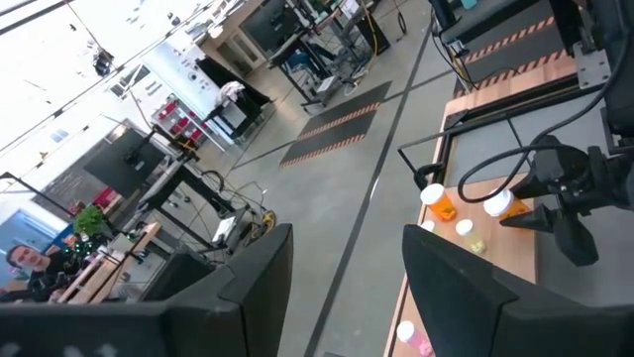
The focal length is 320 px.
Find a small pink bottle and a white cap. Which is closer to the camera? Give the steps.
Small pink bottle: pixel (410, 336), depth ≈ 43.6 cm
White cap: pixel (432, 192), depth ≈ 59.3 cm
Compare the depths: 43.6 < 59.3
Closer to the camera: small pink bottle
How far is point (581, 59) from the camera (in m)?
0.710
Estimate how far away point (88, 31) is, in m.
4.095
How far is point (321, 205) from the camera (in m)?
2.729
